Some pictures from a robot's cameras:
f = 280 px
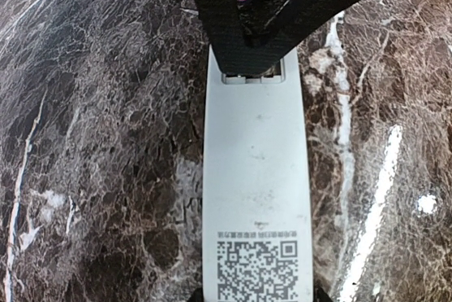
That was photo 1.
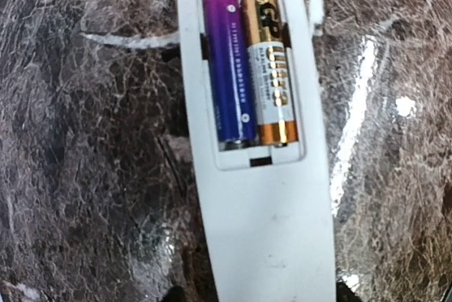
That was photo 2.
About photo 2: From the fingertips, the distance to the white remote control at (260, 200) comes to 4.5 cm.
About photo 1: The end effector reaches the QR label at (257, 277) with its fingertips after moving 0.1 cm left, 1.9 cm up and 0.5 cm back.
